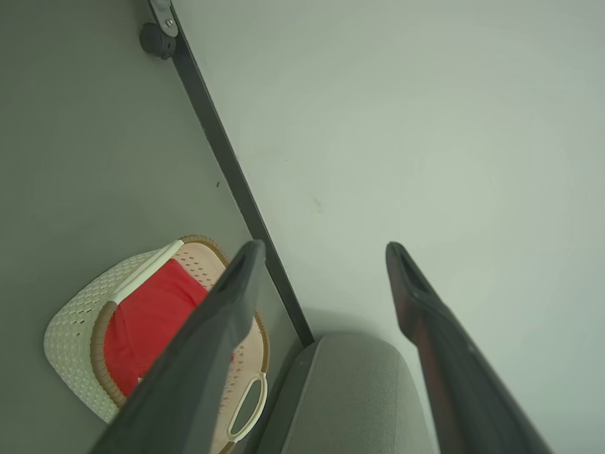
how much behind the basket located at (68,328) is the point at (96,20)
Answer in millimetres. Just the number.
187
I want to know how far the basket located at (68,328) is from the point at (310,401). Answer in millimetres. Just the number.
550
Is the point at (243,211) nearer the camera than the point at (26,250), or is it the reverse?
point at (26,250)
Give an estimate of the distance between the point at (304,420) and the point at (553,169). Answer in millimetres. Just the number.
734
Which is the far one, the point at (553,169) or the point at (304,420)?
point at (304,420)
